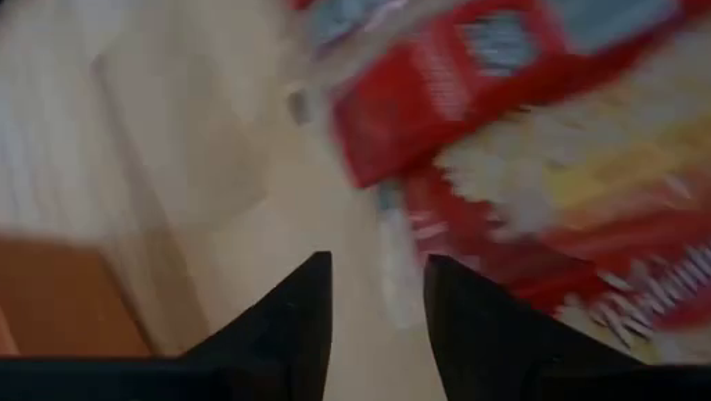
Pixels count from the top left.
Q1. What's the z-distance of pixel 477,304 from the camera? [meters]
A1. 0.077 meters, roughly.

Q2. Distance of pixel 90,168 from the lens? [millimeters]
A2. About 271 millimeters from the camera.

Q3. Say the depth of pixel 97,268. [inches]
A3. About 10.2 inches.

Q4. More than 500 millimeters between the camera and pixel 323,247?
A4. Nope.

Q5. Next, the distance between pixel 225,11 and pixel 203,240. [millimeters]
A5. Approximately 119 millimeters.

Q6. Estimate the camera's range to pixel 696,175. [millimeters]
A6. About 137 millimeters.

